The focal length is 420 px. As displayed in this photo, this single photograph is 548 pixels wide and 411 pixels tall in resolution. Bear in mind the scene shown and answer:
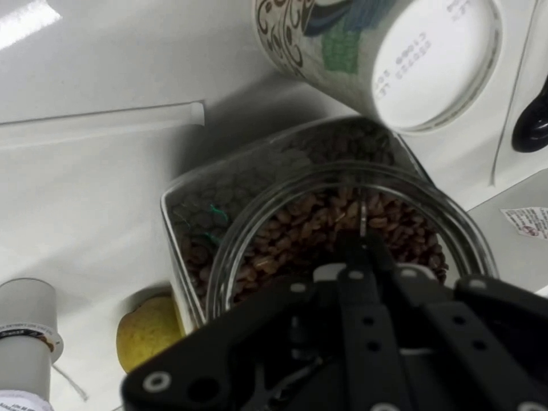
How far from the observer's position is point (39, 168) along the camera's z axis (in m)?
0.250

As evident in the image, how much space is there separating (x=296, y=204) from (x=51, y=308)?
200 millimetres

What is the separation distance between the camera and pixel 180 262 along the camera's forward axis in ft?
0.655

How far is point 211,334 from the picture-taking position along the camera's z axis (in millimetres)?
100

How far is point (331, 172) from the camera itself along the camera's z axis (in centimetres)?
18.0

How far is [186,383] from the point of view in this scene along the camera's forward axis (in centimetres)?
8.5

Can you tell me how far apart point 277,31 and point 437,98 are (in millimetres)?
88

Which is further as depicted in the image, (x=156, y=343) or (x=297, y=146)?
(x=156, y=343)

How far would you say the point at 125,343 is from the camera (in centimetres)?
30.5

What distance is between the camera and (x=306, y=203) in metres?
0.192

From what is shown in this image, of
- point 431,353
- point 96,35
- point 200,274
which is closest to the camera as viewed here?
point 431,353

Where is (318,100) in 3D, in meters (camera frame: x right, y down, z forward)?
(0.031, -0.071, 0.284)

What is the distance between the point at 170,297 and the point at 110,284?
0.049m

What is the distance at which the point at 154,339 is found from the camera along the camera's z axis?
0.969 feet

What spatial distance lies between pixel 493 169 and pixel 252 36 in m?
0.267

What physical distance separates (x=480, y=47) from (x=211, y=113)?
15.6cm

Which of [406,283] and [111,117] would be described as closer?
[406,283]

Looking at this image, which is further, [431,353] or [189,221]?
[189,221]

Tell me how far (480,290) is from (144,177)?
0.218 metres

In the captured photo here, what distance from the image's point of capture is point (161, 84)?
9.63 inches

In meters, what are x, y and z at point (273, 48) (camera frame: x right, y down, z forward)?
(0.000, -0.087, 0.232)

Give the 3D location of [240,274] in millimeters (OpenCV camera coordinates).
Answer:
(-16, 32, 198)

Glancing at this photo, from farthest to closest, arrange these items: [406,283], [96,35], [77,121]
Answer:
[77,121] > [96,35] > [406,283]
